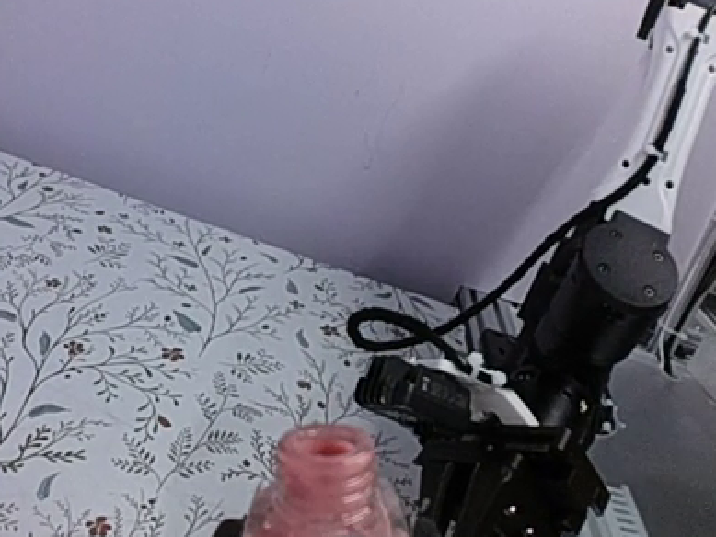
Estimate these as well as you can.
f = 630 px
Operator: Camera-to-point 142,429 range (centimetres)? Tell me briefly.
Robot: About 37.6 cm.
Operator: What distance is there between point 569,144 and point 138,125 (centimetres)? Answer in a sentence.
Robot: My estimate is 50.9 cm.
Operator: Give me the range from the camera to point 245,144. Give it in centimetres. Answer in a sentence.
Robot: I'd estimate 70.8 cm.
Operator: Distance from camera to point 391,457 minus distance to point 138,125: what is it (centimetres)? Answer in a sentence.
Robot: I'd say -26.5 cm.
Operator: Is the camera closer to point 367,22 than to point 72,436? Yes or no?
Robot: no
